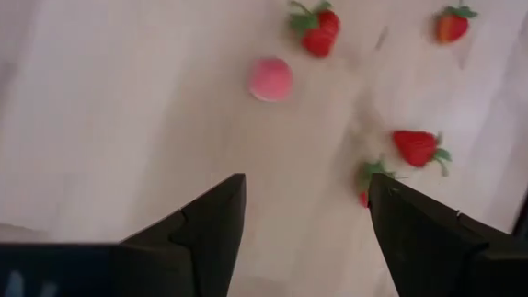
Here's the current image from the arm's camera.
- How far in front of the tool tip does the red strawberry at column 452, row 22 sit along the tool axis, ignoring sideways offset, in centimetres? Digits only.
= 17.6
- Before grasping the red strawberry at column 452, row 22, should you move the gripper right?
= yes
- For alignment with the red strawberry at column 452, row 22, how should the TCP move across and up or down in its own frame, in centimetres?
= right: 14.4 and up: 6.0
